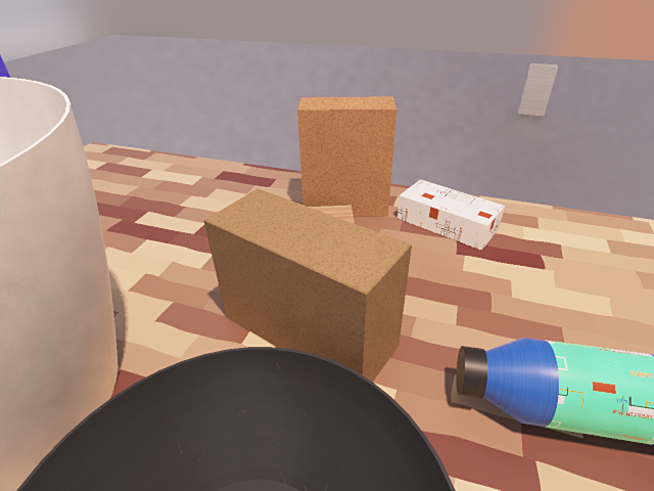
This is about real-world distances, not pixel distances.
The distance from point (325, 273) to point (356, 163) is 21.1 cm.
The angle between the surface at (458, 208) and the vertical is 89 degrees.
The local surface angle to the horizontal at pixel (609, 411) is 62 degrees.
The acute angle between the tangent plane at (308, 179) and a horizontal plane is 90 degrees.
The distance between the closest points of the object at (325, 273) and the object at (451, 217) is 15.0 cm.
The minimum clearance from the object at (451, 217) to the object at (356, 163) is 1.0 cm.
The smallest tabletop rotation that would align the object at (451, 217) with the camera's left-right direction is 39 degrees.
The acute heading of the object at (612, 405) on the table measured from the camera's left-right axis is 11 degrees.
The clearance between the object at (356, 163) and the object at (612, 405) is 20.6 cm.
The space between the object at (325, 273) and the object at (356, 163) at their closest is 11.1 cm.
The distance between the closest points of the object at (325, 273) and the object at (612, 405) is 4.2 cm.
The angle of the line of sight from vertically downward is 54 degrees.
